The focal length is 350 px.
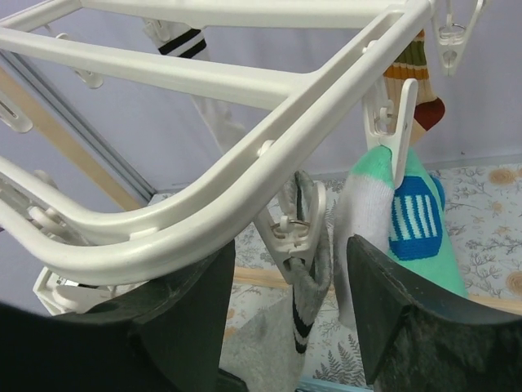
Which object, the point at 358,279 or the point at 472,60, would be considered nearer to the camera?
the point at 358,279

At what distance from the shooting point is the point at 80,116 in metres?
0.89

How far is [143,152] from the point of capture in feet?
3.04

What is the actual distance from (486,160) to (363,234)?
0.57 m

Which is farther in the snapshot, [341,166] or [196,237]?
[341,166]

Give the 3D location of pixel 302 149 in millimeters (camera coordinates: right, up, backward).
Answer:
(15, 16, -121)

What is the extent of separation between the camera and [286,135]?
0.394ft

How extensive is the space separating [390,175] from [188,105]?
2.130 ft

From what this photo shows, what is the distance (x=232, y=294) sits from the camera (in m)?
0.66

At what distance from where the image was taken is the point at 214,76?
16.3 centimetres

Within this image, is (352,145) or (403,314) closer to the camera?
(403,314)

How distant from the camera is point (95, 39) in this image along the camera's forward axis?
698mm

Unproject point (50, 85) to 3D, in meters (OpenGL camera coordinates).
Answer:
(-0.472, 0.248, -0.834)

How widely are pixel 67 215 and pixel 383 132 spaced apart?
5.53 inches

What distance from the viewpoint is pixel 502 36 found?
468 millimetres

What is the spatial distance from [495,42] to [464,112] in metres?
0.12

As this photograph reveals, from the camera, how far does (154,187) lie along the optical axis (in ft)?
3.41
